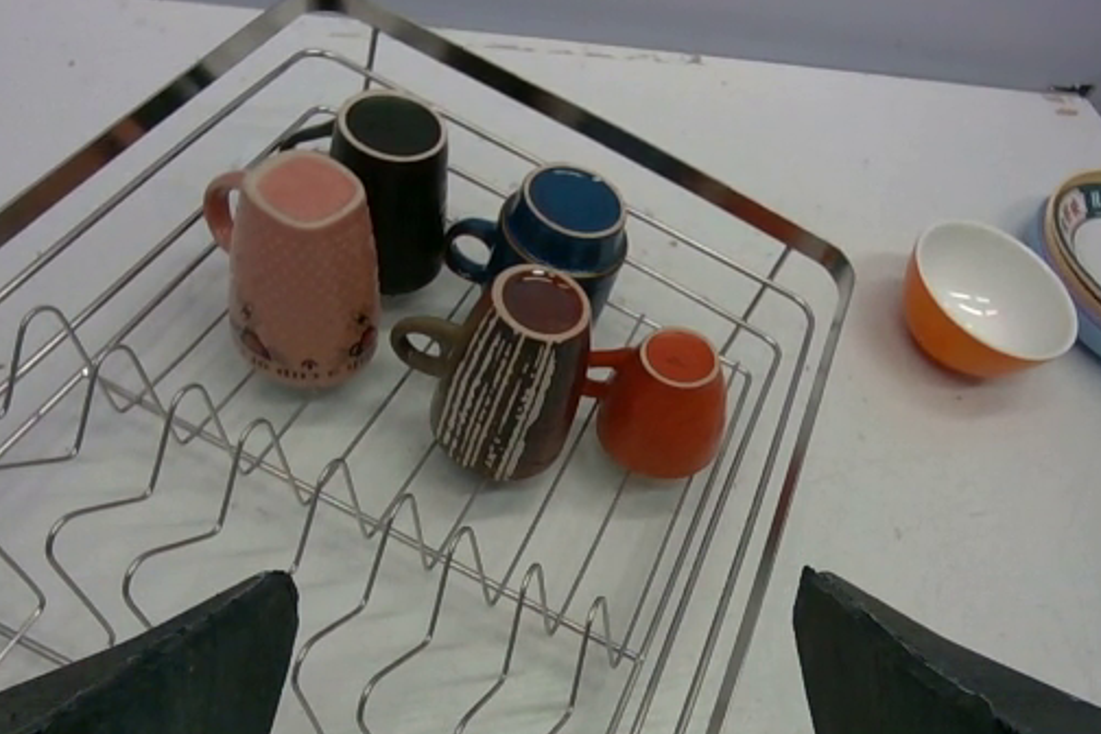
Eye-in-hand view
Sweeping the pink mug @ [304, 298] closer to the blue mug @ [562, 221]: fingers go on which side of the pink mug @ [304, 298], left or right, in the camera view?
1: left
2: right
1

To slide the pink mug @ [304, 298] to the horizontal centre of the photo, which way should it move, right or left?
1: right
2: left
1

Is the orange bowl @ [990, 313] closer to the right or left edge of the photo?
1: left
2: right
2

If I poke the orange bowl @ [990, 313] on its left side, will it slide toward the centre of the photo?
1: no
2: yes
1

Suppose a pointer is wrongly resting on the blue mug @ [562, 221] instead of the black mug @ [387, 134]. To fix it, should it slide left or right in the picture?
1: right
2: left
2

